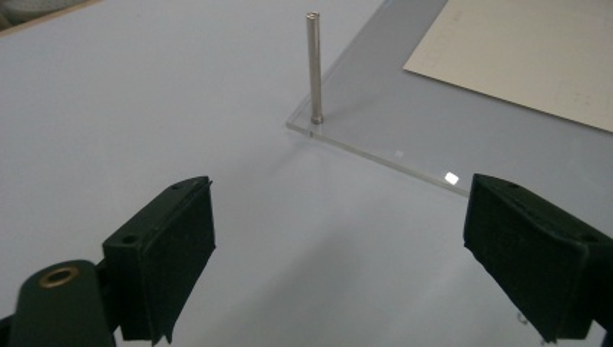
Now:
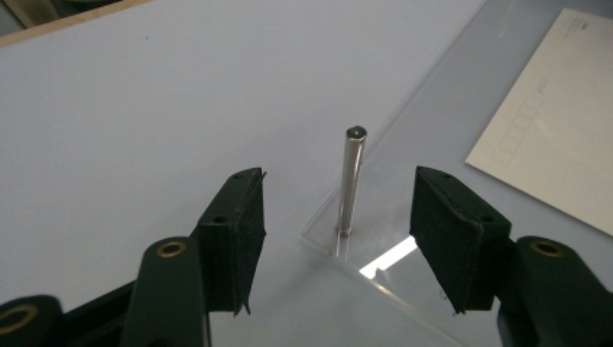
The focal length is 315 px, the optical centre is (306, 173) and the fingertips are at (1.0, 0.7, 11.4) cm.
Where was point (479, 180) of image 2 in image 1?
[414, 79]
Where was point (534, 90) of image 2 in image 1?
[450, 19]
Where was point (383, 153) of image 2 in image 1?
[343, 70]
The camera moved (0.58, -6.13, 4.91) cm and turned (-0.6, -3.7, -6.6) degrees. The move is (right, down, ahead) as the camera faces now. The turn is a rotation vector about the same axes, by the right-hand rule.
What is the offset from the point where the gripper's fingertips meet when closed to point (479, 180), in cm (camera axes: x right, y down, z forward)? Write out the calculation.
Same point in image 1: (414, 79)
Lens distortion: small
With the camera's turn undone = (414, 79) rotated by (0.6, 3.7, 6.6) degrees = (448, 88)
Shift in y = 88 - 180 = -92 px
Pixels from centre = 88 - 173 = -85 px
Depth = (focal length * move down - pixels from centre * move ahead) / shift = (315 * (-6.13) - (-85) * 4.91) / (-92) = (-1930.95 - (-417.35)) / (-92) = -1513.6 / (-92) = 16.5 cm
Right of the camera = (x - centre x) * depth / focal length = (479 - 306) * 16.5 / 315 = 9.1 cm
Down from the camera = (y - centre y) * depth / focal length = (180 - 173) * 16.5 / 315 = 0.4 cm
Offset = (right, down, depth) - fingertips = (9.1, 0.4, 16.5) - (1.0, 0.7, 11.4) = (8.1, -0.3, 5.1) cm
Between the fingers? no
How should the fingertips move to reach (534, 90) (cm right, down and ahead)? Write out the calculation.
Same point in image 1: (450, 19)
Lens distortion: small
With the camera's turn undone = (450, 19) rotated by (0.6, 3.7, 6.6) degrees = (494, 29)
Shift in y = 29 - 90 = -61 px
Pixels from centre = 29 - 173 = -144 px
Depth = (focal length * move down - pixels from centre * move ahead) / shift = (315 * (-6.13) - (-144) * 4.91) / (-61) = (-1930.95 - (-707.04)) / (-61) = -1223.91 / (-61) = 20.1 cm
Right of the camera: about 14.7 cm
Down from the camera: about -5.4 cm
Offset = (right, down, depth) - fingertips = (14.7, -5.4, 20.1) - (1.0, 0.7, 11.4) = (13.7, -6.1, 8.7) cm
Between the fingers? no
